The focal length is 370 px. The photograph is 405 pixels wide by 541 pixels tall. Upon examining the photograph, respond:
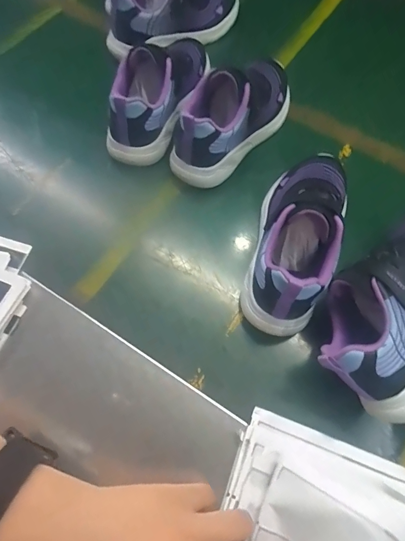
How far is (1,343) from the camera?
0.332m

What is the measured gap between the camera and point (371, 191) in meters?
0.483

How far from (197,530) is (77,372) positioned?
16.4 cm

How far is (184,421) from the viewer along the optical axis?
31.7 centimetres

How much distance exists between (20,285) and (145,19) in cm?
38.5

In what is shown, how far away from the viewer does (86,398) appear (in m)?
0.319

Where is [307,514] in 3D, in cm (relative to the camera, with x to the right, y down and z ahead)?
(7.4, 17.1, 25.9)

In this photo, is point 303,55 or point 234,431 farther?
point 303,55

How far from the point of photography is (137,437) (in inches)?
12.25

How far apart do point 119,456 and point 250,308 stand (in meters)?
0.171

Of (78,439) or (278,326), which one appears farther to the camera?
(278,326)

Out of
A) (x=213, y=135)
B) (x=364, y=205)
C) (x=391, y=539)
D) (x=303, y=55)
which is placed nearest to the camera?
(x=391, y=539)

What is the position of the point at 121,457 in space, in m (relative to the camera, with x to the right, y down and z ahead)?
(-0.067, 0.154, 0.305)

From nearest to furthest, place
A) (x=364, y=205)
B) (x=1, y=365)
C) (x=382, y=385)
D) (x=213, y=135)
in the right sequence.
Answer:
(x=382, y=385)
(x=1, y=365)
(x=213, y=135)
(x=364, y=205)

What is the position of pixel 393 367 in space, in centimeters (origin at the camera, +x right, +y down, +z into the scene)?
(15.0, 7.6, 29.0)

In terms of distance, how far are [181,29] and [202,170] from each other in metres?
0.242

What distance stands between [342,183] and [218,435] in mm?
291

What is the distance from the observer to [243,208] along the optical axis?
475 mm

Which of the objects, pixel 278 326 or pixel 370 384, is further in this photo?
pixel 278 326

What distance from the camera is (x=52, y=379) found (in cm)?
32.4

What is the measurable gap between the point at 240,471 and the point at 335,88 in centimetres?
55.6

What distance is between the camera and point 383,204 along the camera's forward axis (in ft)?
1.570

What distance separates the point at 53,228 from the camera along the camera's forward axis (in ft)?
2.058
